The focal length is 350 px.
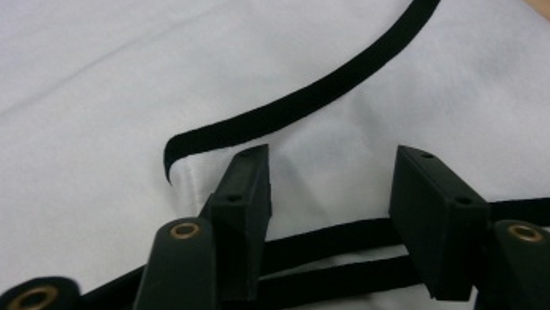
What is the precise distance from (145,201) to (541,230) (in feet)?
0.348

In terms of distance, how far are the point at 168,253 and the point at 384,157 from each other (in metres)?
0.079

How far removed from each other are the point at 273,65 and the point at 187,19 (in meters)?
0.044

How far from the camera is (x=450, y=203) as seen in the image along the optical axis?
0.065 metres

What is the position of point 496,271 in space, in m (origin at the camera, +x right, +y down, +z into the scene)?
(0.040, 0.021, 0.059)

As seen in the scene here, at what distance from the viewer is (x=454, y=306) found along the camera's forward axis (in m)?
0.089

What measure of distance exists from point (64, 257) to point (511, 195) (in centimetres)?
13.6

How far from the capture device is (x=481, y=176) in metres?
0.110

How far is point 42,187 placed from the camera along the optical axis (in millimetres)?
118

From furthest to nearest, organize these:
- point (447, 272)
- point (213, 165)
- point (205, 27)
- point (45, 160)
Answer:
point (205, 27) > point (45, 160) > point (213, 165) > point (447, 272)

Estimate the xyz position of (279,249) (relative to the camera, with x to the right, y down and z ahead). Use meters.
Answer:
(0.001, 0.026, 0.094)

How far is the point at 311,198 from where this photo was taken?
0.368 ft

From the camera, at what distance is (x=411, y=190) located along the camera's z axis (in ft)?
0.266

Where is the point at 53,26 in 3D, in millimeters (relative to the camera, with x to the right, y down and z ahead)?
(-92, -54, 150)

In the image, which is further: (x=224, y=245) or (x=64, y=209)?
(x=64, y=209)

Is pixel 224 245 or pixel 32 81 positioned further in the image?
pixel 32 81

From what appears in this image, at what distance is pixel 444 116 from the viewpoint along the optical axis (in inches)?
4.83

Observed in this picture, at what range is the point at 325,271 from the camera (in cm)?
10.1

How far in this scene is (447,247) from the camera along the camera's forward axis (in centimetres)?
6.6

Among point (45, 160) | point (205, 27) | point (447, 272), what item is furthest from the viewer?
point (205, 27)

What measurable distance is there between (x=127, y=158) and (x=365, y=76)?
91 mm

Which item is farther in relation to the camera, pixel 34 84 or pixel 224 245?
pixel 34 84

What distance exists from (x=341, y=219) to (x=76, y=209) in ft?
0.278
